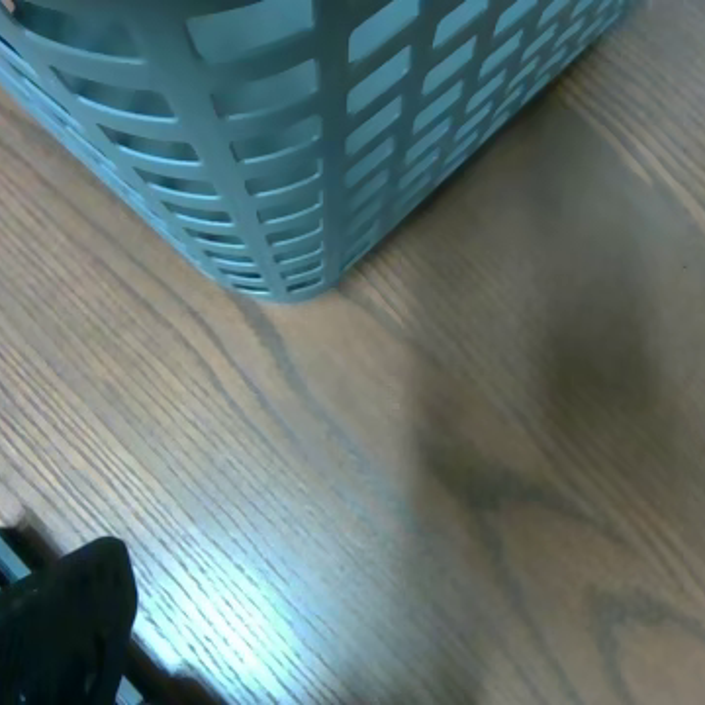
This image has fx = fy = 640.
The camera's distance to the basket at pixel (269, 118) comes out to 157 mm.
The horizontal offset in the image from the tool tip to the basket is 41 mm left.
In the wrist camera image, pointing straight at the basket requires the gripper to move up.
